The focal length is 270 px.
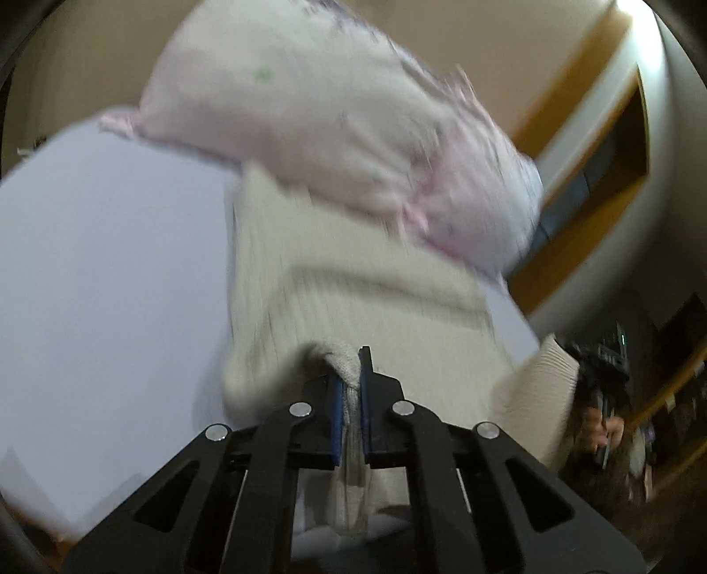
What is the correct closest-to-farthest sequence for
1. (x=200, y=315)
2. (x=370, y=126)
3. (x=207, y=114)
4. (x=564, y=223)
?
(x=200, y=315) → (x=207, y=114) → (x=370, y=126) → (x=564, y=223)

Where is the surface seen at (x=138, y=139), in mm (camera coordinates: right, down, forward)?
(-312, -228, 263)

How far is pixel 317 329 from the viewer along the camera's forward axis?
23.0cm

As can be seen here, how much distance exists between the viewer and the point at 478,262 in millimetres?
705

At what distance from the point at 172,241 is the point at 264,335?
0.392 ft

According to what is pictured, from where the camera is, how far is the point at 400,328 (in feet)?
0.999

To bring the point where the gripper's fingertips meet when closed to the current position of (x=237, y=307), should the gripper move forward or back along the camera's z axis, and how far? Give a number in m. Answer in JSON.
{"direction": "forward", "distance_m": 0.064}

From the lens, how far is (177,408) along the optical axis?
0.121m

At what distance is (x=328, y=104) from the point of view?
1.120ft

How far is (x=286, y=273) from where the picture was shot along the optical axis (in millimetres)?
254

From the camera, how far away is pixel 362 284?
12.60 inches

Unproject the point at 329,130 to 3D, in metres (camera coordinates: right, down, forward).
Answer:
(-0.030, -0.251, 0.368)

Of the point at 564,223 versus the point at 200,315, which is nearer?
the point at 200,315

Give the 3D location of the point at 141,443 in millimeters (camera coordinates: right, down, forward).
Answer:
(-107, 78, 94)

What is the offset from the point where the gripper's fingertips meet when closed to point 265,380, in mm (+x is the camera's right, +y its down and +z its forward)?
(-52, 20, 30)

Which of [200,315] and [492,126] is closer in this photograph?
[200,315]

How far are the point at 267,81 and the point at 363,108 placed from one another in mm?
157

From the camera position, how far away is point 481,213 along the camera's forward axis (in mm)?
590

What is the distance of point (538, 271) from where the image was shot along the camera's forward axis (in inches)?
72.74

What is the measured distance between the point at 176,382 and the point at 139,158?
0.301 m

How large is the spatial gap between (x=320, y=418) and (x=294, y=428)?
10mm

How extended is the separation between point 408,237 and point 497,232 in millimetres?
274

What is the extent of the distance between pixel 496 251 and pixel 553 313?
1791mm

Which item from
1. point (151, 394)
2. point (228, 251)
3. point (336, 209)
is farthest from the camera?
point (336, 209)

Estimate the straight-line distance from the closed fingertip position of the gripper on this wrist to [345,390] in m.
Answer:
0.035

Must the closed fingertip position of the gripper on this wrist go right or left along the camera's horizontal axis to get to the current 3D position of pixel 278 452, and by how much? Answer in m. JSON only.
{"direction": "left", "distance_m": 0.018}

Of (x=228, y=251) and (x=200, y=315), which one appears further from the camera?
(x=228, y=251)
